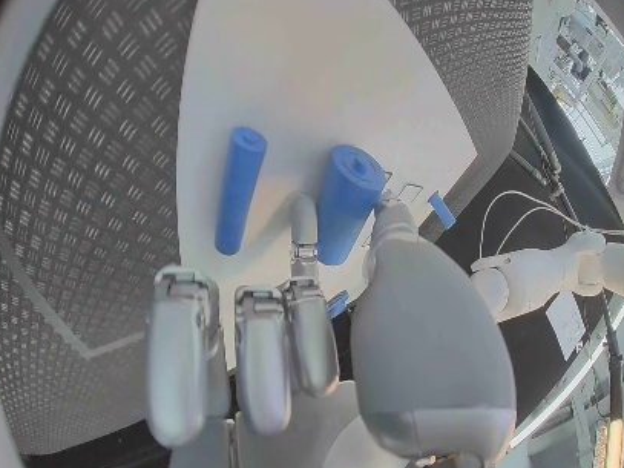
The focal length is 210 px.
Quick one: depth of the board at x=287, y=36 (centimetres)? Roughly 5.4 cm.
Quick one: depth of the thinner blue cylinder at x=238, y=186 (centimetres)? Roughly 7.2 cm.
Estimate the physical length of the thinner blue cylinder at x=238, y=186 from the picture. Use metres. Roughly 0.048 m.
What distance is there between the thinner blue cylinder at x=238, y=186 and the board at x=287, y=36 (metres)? Roughly 0.049 m.
